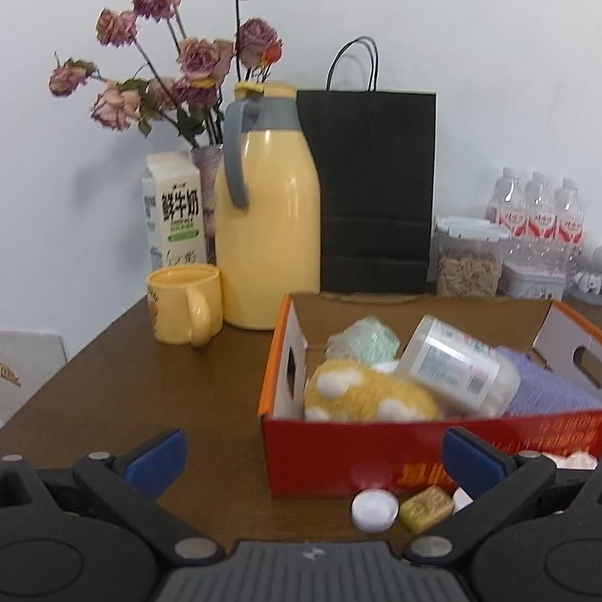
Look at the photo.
Tell me if the yellow mug at (183, 303) is up or down from the yellow plush toy at (366, 394) in this photo. Format: JSON Answer: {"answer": "up"}
Quick check: is the yellow thermos jug at (266, 224) too wide for fingers that open to 30cm? Format: JSON Answer: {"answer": false}
Looking at the picture, would you say the milk carton at (175, 209) is left or right of the purple cloth at (552, 391)? Format: JSON Answer: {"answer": "left"}
Looking at the milk carton at (175, 209), would the tan block at (427, 506) have to come closer to the camera or go farther from it to end up there? Format: JSON Answer: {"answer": "farther"}
